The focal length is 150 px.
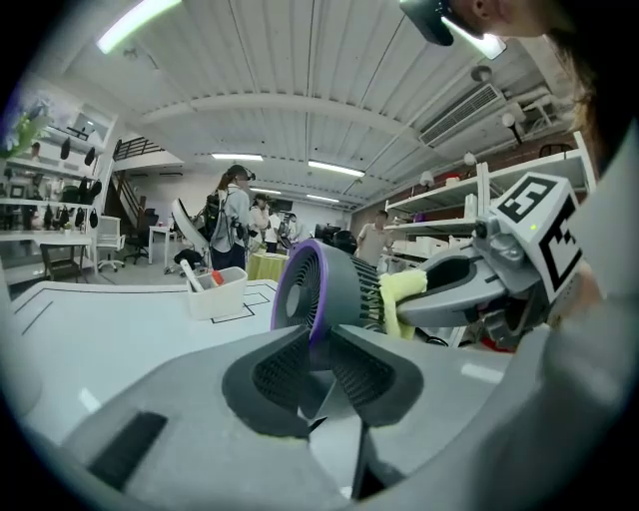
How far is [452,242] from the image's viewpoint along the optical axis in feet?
4.38

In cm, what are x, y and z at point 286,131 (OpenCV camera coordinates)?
(-64.7, -229.3, 239.6)

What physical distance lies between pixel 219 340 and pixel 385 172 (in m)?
4.23

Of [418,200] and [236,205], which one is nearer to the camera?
[236,205]

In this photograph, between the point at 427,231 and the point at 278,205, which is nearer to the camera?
the point at 427,231

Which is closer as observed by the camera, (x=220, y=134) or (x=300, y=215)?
(x=220, y=134)

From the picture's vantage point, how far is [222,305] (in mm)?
279

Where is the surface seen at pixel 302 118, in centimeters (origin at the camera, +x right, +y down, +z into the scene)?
(-29.9, -221.4, 201.8)

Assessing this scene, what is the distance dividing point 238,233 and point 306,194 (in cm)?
438.9

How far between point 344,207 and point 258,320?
5620mm

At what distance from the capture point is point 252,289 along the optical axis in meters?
0.46

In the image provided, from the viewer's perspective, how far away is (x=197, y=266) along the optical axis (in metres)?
2.58

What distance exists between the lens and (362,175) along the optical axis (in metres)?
3.04

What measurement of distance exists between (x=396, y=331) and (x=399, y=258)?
98.99 inches

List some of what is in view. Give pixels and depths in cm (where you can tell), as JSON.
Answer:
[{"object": "white bin", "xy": [218, 291], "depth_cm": 26.7}, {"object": "fan", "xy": [325, 284]}]

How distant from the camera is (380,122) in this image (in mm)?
1683

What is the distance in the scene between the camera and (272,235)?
3518 millimetres

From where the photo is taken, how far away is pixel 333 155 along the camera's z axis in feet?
10.11
